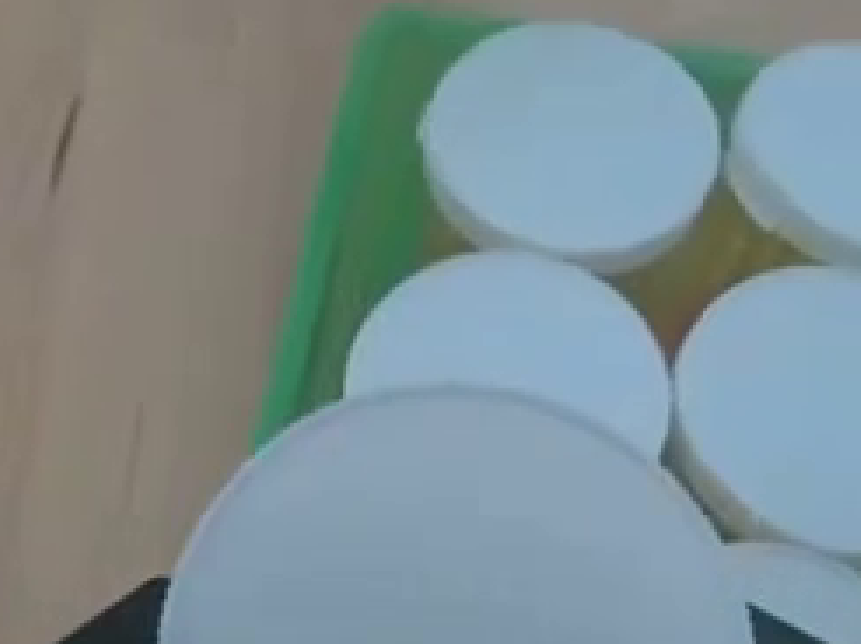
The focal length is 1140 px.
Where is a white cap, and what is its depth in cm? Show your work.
Location: (572, 141)
Opposite edges: (427, 111), (714, 176)
Apparent span = √((714 − 427)² + (176 − 111)²) = 294 px
Real span ≈ 4.5 cm
Depth = focal length × real span / apparent span = 1140 × 4.5 / 294 = 17.4 cm
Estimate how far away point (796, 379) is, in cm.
15.8
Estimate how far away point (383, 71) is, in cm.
19.8
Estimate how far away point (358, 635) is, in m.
0.087
